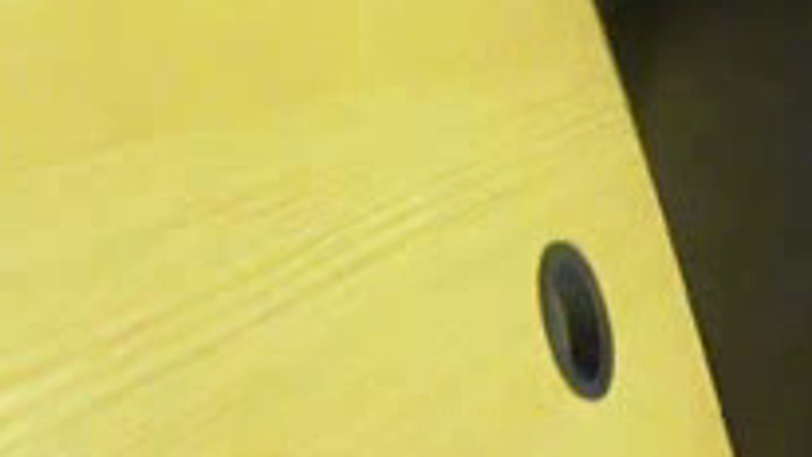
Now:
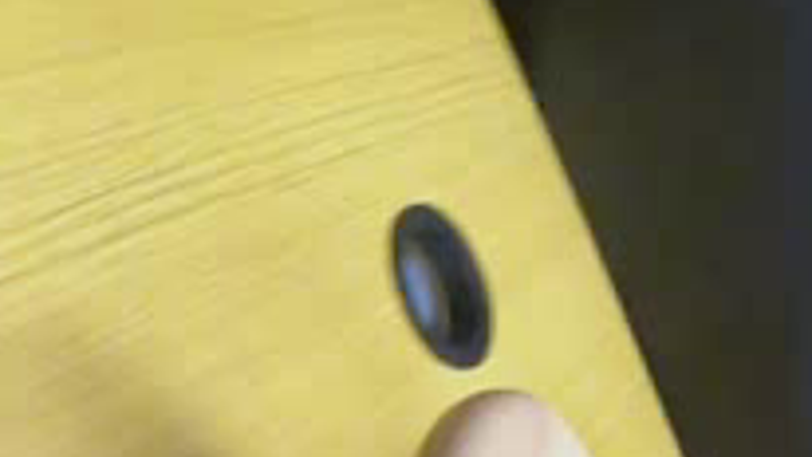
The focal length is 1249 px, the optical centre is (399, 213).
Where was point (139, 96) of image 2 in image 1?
[352, 144]
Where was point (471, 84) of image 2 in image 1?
[597, 122]
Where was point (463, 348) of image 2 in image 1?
[590, 382]
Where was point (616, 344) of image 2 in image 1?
[698, 380]
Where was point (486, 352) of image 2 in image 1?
[607, 386]
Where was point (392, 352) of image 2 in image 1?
[537, 388]
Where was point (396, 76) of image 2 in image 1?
[536, 119]
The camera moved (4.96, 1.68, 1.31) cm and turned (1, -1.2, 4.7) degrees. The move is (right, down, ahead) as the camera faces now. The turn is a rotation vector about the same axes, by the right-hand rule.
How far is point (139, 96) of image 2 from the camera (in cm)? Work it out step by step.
In image 1: (352, 144)
Lens distortion: too large to triangulate
Depth ≈ 26.2 cm
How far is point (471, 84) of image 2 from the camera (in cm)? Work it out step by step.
In image 1: (597, 122)
Lens distortion: too large to triangulate
Depth ≈ 42.3 cm
